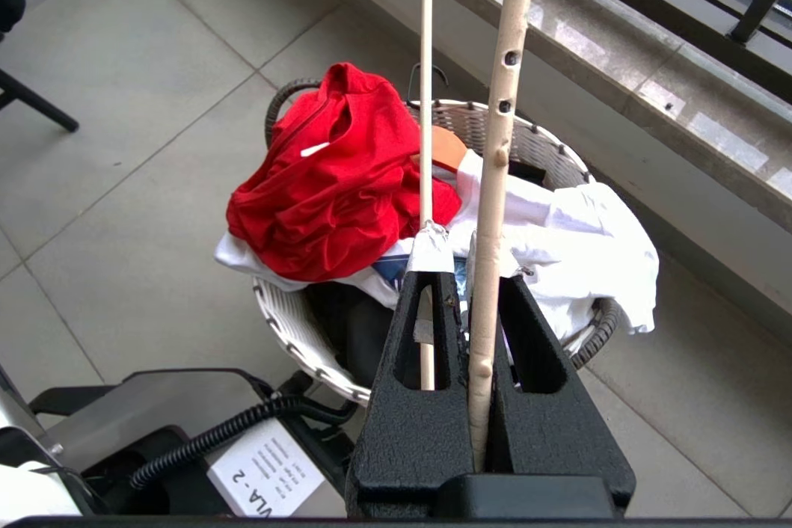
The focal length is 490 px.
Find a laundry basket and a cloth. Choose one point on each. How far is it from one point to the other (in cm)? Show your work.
Laundry basket: at (540, 151), depth: about 54.1 cm
Cloth: at (324, 209), depth: about 43.5 cm
Offset in the image plane: about 23.2 cm
Depth offset = 54.1 - 43.5 = 10.6 cm
Straight-line distance = sqrt(offset in the image plane^2 + depth offset^2) = sqrt(23.2^2 + 10.6^2) = 25.5 cm
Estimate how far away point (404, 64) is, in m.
0.993
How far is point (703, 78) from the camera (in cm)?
58.7
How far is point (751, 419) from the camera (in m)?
0.709
